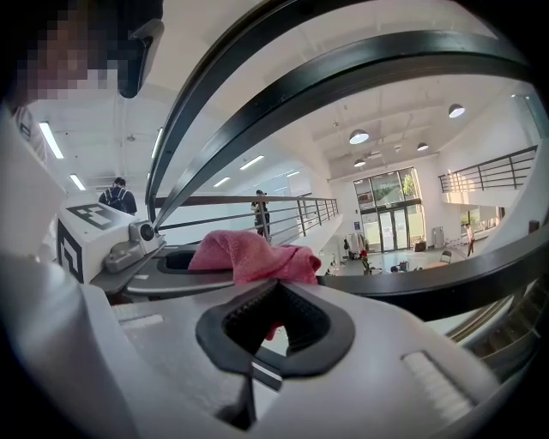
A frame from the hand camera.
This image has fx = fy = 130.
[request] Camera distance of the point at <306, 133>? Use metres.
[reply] Roughly 3.959 m from the viewpoint.
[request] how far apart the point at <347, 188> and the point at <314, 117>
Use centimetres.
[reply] Best guess: 429.3 cm.
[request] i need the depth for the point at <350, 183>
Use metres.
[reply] Roughly 6.311 m.
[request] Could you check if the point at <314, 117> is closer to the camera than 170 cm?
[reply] no
